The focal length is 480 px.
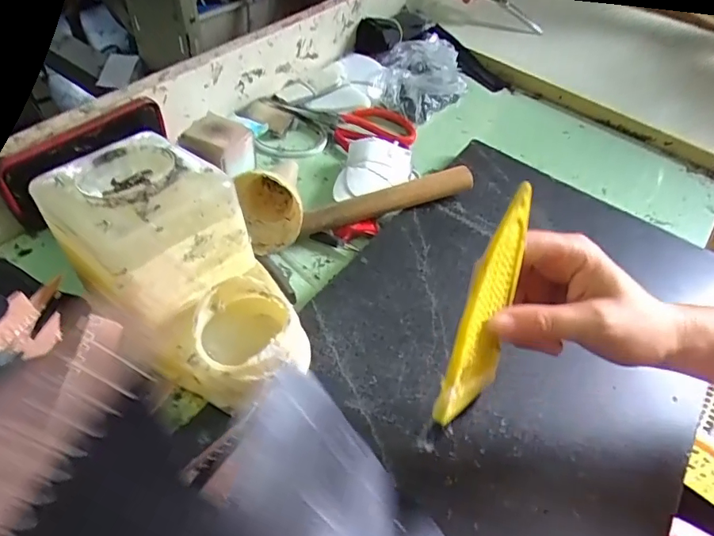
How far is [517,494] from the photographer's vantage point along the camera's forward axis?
0.32 meters

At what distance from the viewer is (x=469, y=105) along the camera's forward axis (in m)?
0.63

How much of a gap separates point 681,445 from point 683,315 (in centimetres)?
14.1

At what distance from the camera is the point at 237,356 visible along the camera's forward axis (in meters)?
0.35

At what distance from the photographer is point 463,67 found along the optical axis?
2.181 feet

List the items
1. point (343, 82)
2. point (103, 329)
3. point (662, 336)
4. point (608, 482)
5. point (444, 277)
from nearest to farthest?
1. point (103, 329)
2. point (662, 336)
3. point (608, 482)
4. point (444, 277)
5. point (343, 82)

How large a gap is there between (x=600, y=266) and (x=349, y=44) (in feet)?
1.72

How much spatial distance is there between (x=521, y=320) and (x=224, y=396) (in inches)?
7.67

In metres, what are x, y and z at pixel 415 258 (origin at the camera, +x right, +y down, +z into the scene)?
(0.054, -0.008, 0.444)

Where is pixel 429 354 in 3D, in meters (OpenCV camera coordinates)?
(0.058, 0.069, 0.381)

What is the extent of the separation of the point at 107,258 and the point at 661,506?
39.5 centimetres

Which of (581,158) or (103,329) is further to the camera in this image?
(581,158)

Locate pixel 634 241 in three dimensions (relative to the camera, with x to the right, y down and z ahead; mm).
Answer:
(295, -28, 513)

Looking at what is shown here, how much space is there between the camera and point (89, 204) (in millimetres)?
307

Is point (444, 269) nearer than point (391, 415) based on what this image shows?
No

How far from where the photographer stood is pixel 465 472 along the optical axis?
12.85 inches

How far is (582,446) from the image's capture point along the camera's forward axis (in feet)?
1.15

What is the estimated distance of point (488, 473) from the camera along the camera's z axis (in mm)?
328

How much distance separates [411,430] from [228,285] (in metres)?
0.16

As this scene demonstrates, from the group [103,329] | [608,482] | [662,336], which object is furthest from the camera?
[608,482]

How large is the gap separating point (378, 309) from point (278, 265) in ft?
0.36

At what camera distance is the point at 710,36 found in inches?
42.74

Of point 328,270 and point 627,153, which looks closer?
point 328,270
